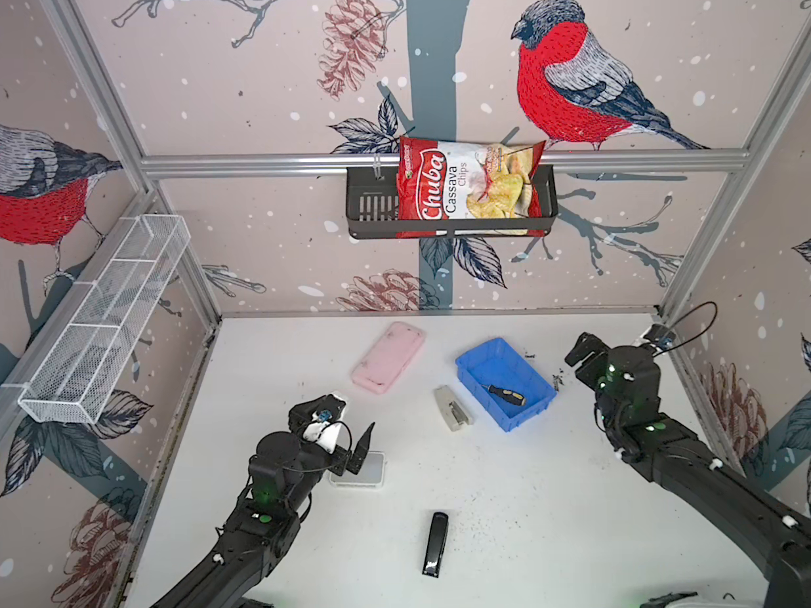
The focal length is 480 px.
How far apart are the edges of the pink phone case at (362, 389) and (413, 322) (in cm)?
22.3
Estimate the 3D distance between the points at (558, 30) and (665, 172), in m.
0.379
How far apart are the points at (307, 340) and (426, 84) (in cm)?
63.5
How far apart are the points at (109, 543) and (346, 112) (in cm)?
91.1
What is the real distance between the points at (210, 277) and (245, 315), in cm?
13.1
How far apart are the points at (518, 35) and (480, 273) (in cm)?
51.7
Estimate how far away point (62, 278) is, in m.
0.772
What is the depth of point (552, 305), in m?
1.279
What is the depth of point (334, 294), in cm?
123.8
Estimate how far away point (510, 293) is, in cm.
124.2
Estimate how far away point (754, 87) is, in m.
0.855
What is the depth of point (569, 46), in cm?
82.3
